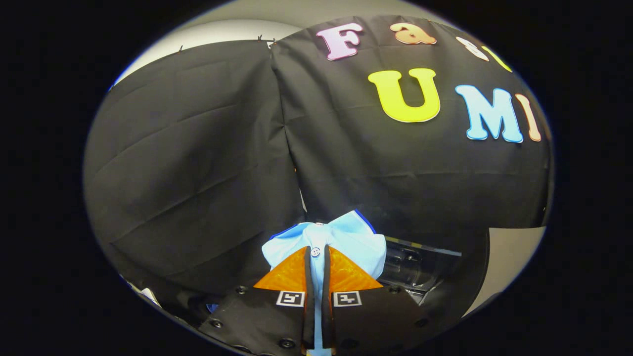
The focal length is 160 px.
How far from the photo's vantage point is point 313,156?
2.745 ft

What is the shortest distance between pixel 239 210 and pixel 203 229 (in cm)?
21.7

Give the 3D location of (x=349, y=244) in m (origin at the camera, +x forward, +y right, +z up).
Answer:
(0.144, 0.027, -0.066)

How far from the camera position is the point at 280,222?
84.1cm

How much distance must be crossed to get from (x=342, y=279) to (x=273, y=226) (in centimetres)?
80.8

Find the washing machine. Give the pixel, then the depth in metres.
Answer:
(415, 269), 0.283 metres

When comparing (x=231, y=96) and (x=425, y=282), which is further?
(x=231, y=96)

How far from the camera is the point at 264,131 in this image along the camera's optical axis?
2.429ft

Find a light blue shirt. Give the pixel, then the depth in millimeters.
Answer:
[341, 240], 149 millimeters

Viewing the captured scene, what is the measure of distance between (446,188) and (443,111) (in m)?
0.415

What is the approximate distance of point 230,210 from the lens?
0.674m

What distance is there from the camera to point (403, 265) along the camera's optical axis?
0.300m

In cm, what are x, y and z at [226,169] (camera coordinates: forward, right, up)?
(64.2, -42.8, 8.0)

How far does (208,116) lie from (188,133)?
0.128 metres

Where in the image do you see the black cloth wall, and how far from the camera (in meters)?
(198, 163), 0.540 meters

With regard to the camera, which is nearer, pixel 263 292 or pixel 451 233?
pixel 263 292

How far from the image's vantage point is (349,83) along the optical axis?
0.636m

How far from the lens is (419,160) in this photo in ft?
2.150

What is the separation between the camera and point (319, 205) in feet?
3.086

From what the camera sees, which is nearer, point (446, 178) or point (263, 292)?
point (263, 292)
